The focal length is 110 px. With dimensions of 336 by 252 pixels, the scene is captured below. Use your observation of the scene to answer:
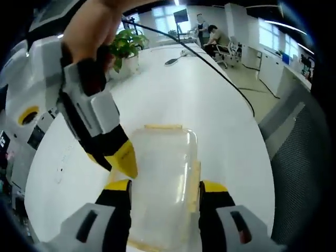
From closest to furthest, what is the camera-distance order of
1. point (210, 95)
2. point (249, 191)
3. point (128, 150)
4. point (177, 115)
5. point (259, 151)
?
point (128, 150)
point (249, 191)
point (259, 151)
point (177, 115)
point (210, 95)

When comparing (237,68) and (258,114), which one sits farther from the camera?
(237,68)

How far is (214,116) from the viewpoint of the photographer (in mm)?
264

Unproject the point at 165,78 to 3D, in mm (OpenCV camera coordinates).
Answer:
(-4, -231, 455)

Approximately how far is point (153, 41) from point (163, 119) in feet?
17.15

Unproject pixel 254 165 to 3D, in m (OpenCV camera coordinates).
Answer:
(0.175, 0.071, 0.163)

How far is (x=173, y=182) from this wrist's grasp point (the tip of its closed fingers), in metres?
0.07

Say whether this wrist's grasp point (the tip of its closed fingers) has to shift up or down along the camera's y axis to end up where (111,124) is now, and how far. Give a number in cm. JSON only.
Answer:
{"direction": "up", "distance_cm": 5.4}

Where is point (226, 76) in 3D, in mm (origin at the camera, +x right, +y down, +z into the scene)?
(274, -248, 410)

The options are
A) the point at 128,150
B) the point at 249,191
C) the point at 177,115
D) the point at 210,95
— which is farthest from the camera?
the point at 210,95

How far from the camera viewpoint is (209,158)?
0.20 metres

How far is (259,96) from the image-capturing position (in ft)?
5.11

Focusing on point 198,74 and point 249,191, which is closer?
point 249,191

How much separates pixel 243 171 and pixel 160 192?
16.1 centimetres

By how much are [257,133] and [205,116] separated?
14.6 centimetres

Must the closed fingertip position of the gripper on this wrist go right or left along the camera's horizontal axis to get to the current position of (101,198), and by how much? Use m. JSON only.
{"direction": "left", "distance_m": 0.045}

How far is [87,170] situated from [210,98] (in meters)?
0.41

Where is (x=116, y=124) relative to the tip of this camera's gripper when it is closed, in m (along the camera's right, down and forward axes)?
(-0.037, -0.055, -0.044)

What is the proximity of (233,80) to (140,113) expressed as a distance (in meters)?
2.54

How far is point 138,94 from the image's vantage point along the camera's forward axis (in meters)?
0.40

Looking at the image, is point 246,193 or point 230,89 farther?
point 230,89

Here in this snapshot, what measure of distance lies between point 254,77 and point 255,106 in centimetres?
150.9

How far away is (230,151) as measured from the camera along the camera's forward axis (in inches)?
7.72

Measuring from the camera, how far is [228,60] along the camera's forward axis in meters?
2.35

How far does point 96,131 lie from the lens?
74 millimetres

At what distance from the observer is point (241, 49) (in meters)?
2.16

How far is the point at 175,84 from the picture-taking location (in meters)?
0.40
